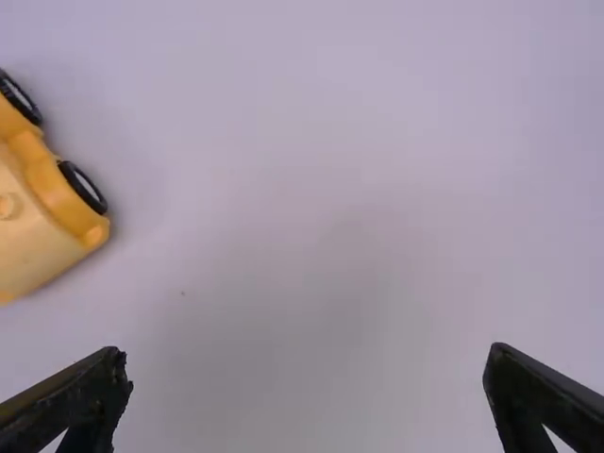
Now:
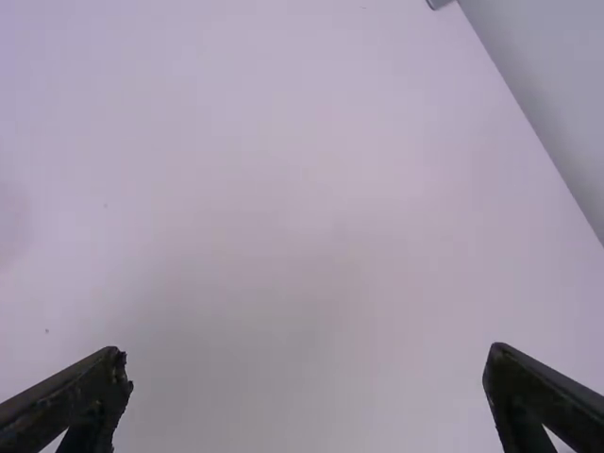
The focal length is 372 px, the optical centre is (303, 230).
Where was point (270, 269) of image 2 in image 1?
[391, 233]
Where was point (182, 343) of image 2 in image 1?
[307, 308]
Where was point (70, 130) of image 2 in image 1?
[191, 95]
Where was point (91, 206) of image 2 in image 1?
[214, 171]
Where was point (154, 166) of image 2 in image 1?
[271, 128]
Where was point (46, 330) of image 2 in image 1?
[183, 293]
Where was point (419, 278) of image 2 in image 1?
[552, 243]
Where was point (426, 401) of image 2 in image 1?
hidden
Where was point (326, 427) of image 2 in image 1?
[451, 398]
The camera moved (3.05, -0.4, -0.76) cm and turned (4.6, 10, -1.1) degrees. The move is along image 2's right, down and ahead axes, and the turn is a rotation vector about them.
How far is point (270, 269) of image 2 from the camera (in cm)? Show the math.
Match in image 1: (391, 233)
Lens distortion: small
Corrected for the turn = (391, 233) rotated by (-4.6, -10, 1.1) degrees = (324, 264)
Parallax in x = 324 - 270 = 54 px
Pixels from centre = 324 - 303 = 21 px
Depth = (focal length * move right - pixels from centre * move ahead) / parallax = (372 * 3.05 - 21 * (-0.76)) / 54 = (1134.6 - (-15.96)) / 54 = 1150.56 / 54 = 21.3 cm
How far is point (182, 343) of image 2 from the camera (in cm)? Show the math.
Match in image 1: (307, 308)
Lens distortion: small
Corrected for the turn = (307, 308) rotated by (-4.6, -10, 1.1) degrees = (239, 341)
Parallax in x = 239 - 182 = 57 px
Pixels from centre = 239 - 303 = -64 px
Depth = (focal length * move right - pixels from centre * move ahead) / parallax = (372 * 3.05 - (-64) * (-0.76)) / 57 = (1134.6 - 48.64) / 57 = 1085.96 / 57 = 19.1 cm
